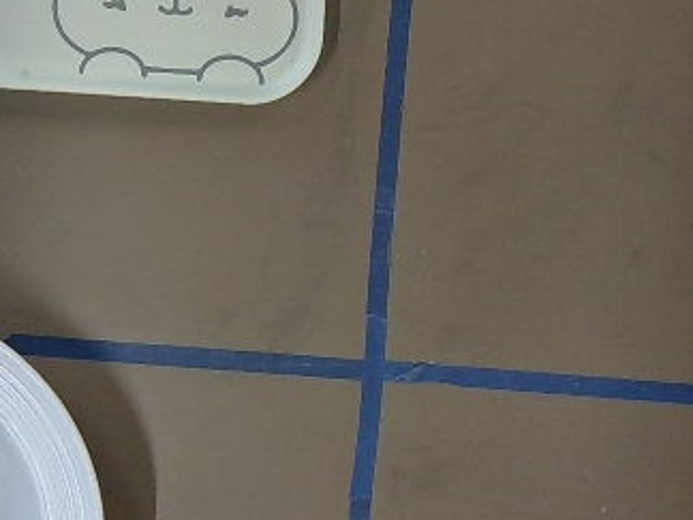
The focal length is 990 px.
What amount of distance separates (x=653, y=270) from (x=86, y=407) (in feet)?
0.933

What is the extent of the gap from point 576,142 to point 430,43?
0.086 metres

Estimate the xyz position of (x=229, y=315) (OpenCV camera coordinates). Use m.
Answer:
(-0.057, 0.027, 0.485)

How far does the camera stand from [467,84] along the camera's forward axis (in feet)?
1.581

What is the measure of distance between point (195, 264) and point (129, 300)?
0.119 ft

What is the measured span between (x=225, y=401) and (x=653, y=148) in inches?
9.57

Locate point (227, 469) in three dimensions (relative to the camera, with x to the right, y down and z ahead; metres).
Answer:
(-0.058, 0.101, 0.490)

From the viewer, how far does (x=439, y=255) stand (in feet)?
1.597

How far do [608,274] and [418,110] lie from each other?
0.124 m

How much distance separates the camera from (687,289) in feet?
1.614

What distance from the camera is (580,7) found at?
0.481 m

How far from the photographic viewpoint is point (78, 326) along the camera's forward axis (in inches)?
19.02

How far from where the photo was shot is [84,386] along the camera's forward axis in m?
0.485

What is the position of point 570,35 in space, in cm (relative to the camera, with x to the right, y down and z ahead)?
(11.0, -11.0, 48.2)

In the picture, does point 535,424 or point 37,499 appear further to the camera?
point 535,424

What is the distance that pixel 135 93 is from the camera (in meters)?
0.473

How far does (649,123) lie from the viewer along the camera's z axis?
0.486m

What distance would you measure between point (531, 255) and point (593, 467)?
0.357 feet

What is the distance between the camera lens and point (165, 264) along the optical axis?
0.482 m
